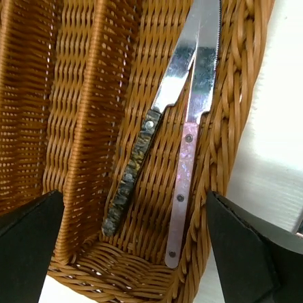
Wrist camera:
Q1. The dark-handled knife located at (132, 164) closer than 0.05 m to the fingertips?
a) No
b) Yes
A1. a)

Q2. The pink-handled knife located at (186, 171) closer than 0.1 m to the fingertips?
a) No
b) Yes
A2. b)

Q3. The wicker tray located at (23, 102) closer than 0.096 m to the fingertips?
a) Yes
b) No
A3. b)

